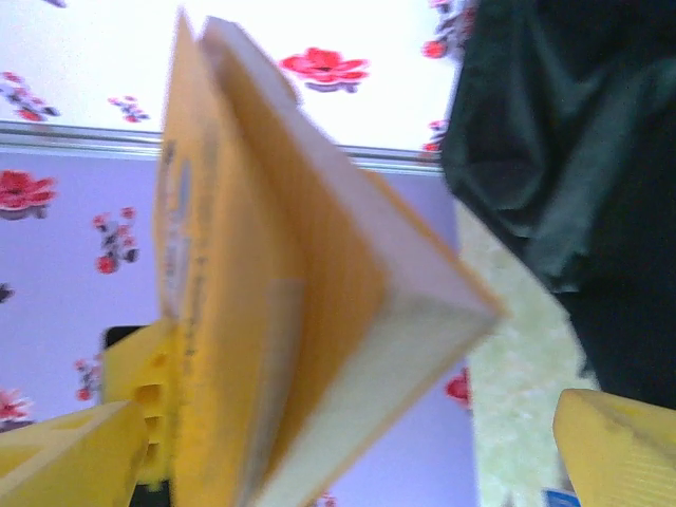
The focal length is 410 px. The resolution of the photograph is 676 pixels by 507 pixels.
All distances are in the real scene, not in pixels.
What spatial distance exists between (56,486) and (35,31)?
61.6cm

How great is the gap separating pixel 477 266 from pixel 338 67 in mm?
342

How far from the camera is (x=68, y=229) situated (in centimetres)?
66.1

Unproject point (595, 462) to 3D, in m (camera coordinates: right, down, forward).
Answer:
(0.050, 0.041, 0.080)

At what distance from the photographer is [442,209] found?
77.0cm

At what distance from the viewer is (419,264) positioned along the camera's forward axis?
0.215 feet

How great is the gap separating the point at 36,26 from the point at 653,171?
2.129 ft

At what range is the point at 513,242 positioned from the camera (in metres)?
0.393

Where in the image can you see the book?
[296, 317]

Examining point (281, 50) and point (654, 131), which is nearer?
point (654, 131)

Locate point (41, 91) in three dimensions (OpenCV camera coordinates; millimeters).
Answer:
(-436, -237, 593)

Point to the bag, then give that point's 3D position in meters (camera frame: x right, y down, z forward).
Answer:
(570, 158), at (0.167, -0.069, 0.297)

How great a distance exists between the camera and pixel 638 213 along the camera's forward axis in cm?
29.5

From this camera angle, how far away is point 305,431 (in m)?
0.072

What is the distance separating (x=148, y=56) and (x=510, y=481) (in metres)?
0.702

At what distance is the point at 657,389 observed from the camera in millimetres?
242

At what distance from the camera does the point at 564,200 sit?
0.317m

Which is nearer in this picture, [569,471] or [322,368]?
[322,368]
